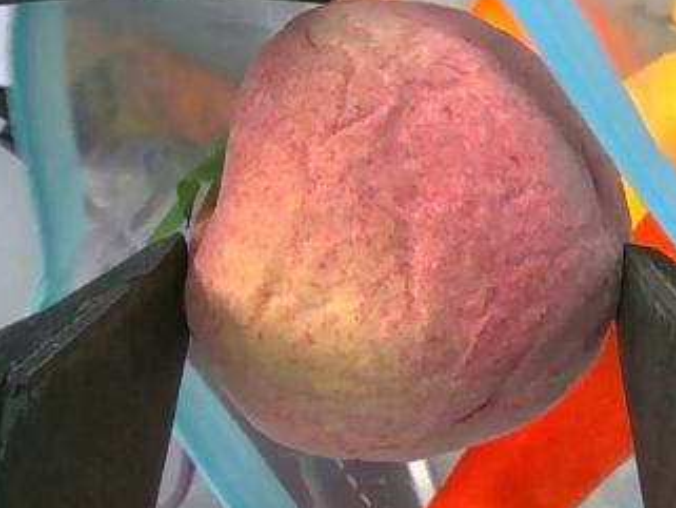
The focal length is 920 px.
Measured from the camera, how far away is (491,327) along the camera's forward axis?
12.2cm

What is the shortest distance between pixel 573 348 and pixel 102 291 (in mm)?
65

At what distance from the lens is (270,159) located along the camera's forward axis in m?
0.124

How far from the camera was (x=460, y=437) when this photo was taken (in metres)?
0.131

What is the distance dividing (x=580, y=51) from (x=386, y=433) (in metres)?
0.062

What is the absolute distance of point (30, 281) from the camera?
616 mm

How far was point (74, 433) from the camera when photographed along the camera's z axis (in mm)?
106

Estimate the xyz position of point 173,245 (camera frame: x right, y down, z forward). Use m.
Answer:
(-0.024, -0.002, 0.143)

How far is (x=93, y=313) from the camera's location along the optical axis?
0.376 ft

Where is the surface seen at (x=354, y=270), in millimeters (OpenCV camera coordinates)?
(2, 2, 119)

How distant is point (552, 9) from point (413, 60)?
0.080 ft

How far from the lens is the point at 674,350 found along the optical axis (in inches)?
4.28

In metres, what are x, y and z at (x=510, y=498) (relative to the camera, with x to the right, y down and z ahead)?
(0.034, 0.046, 0.178)

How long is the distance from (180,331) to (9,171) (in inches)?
21.22

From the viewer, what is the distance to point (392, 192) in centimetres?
11.9

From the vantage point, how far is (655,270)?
0.405ft

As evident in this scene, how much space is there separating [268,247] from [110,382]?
25 mm
